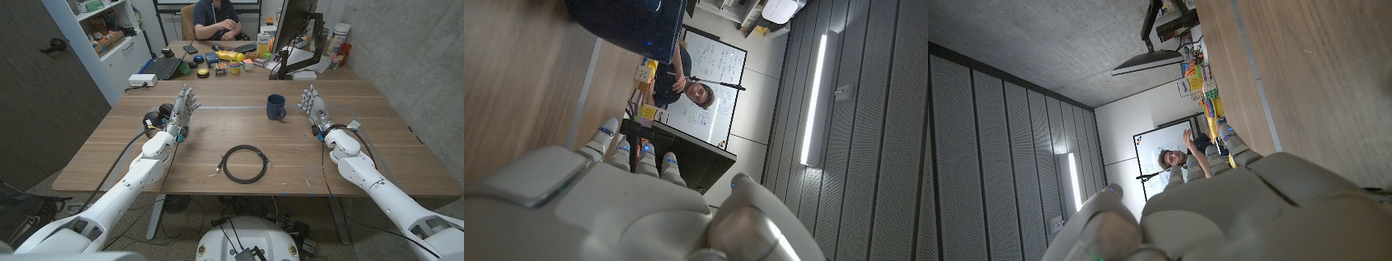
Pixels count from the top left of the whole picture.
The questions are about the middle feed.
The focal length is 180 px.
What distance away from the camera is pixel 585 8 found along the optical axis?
0.155 metres

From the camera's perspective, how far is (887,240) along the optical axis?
3.704 ft

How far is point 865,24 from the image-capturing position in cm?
157.5

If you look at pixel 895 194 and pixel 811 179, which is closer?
pixel 895 194

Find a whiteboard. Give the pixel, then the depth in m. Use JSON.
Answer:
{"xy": [711, 68], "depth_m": 1.986}

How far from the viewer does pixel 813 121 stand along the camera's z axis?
169.6 centimetres

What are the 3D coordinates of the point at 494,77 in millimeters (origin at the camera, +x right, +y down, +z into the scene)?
(-131, -32, 112)

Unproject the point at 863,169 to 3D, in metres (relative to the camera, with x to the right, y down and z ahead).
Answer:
(1.162, 0.249, 1.335)

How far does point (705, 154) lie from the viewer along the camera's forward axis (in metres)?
0.743

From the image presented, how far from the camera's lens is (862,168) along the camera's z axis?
1.340 m

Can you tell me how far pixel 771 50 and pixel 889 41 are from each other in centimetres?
122.7

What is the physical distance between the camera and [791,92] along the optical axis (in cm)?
222.1

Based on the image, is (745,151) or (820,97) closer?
(820,97)

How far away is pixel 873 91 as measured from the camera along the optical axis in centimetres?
138.6

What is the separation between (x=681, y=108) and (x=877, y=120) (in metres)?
1.559

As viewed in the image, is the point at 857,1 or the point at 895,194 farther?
the point at 857,1

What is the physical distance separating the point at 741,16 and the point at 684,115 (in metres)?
1.271

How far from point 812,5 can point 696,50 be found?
152.1 cm
